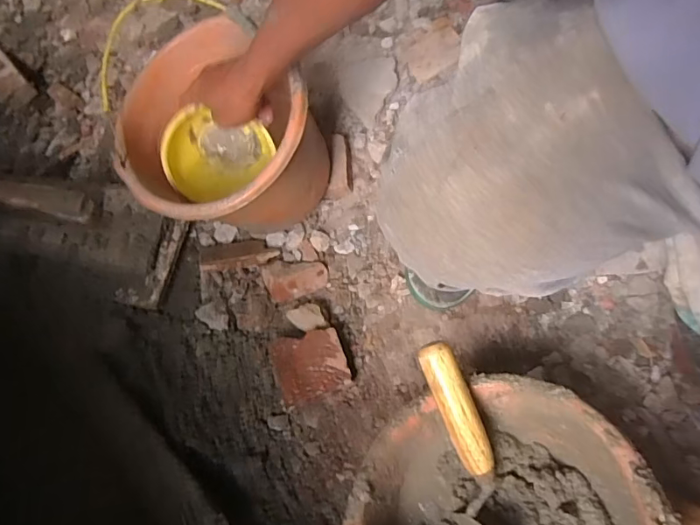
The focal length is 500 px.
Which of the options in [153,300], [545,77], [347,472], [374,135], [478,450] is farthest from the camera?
[374,135]

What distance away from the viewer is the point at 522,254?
254 millimetres

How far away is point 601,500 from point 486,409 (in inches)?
4.76

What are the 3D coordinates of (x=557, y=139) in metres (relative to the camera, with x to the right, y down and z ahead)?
(0.103, -0.061, 0.247)

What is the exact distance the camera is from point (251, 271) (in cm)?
70.6

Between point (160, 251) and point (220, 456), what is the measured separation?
0.288 meters

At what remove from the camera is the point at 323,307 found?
68.4 centimetres

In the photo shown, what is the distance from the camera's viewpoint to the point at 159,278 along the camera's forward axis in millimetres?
675

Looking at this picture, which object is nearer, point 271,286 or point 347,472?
point 347,472

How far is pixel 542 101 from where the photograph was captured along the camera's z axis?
0.248 m

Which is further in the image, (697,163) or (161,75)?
(161,75)

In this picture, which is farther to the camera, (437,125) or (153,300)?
(153,300)

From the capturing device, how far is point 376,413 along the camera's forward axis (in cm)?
61.8

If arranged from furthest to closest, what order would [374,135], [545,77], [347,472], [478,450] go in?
[374,135]
[347,472]
[478,450]
[545,77]

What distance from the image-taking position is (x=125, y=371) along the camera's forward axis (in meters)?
0.638

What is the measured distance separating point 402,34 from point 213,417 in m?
0.639

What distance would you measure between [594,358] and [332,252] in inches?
14.40

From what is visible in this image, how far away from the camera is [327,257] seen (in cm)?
71.0

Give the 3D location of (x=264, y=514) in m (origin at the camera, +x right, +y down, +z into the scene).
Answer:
(-0.098, 0.289, 0.568)

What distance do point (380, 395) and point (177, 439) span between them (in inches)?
9.90

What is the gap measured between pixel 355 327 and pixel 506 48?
0.453 m

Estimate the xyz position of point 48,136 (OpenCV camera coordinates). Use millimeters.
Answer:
(-494, -207, 805)

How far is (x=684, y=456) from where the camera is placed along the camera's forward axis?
0.552m
